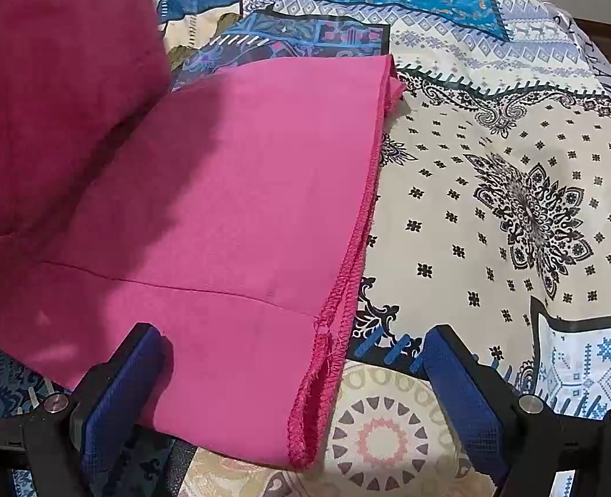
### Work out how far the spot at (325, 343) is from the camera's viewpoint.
10.9 cm

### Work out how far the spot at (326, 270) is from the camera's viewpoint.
12.7 cm

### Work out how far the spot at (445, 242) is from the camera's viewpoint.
14.6 cm

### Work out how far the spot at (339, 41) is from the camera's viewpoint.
30.0 cm

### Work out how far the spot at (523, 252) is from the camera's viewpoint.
16.9 cm

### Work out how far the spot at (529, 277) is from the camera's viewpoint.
16.1 cm

